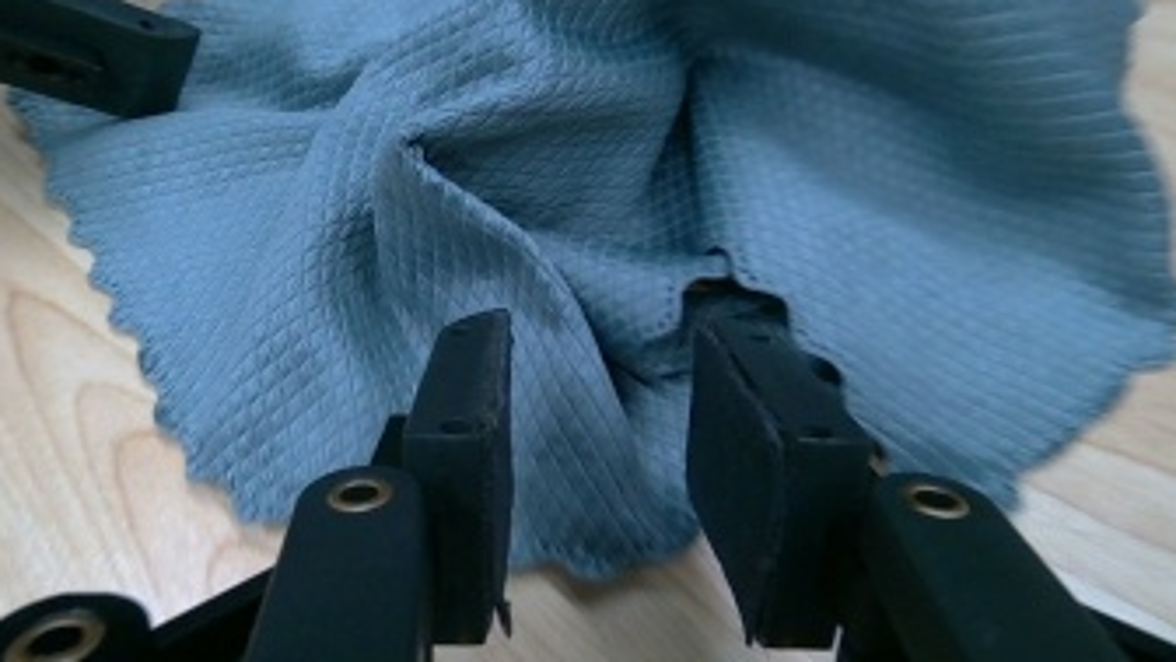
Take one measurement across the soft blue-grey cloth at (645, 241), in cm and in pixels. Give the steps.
Physical span ≈ 18.3 cm
Edge pixels: (115, 321), (1153, 165)
Span in the image = √((1153 − 115)² + (321 − 165)²) = 1050 px
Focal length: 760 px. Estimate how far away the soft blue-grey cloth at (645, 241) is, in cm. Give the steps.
Depth = focal length × physical span / span in the image = 760 × 18.3 / 1050 = 13.2 cm
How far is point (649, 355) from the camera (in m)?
0.124
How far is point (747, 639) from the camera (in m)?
0.081
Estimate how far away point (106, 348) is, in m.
0.145
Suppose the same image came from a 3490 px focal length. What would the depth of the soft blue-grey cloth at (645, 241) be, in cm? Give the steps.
Depth = focal length × physical span / span in the image = 3490 × 18.3 / 1050 = 60.8 cm
